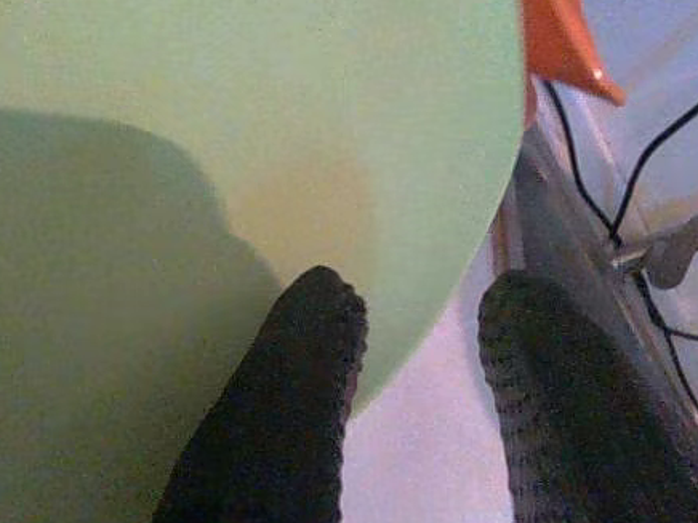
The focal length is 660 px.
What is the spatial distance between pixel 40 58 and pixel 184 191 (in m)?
0.03

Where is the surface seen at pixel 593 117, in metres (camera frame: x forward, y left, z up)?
(0.533, -0.204, 0.120)

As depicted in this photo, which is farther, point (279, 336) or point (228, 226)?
point (228, 226)

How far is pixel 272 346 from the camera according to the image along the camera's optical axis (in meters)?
0.07

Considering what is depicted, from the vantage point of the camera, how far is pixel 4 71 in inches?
3.39

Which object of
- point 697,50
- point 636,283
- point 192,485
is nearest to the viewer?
point 192,485

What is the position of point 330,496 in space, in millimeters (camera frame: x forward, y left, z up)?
(64, 2, -24)

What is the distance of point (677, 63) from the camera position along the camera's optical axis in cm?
49.4

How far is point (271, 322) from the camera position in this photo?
0.08 meters

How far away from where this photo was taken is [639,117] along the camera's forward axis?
0.53 meters

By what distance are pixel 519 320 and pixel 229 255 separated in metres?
0.05

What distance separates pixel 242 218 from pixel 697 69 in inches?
19.90

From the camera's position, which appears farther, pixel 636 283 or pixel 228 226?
pixel 636 283

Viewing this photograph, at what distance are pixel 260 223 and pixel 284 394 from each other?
0.05 metres

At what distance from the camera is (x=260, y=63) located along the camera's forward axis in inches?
4.66

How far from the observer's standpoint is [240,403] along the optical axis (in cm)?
6.8

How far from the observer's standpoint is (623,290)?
1.887 feet
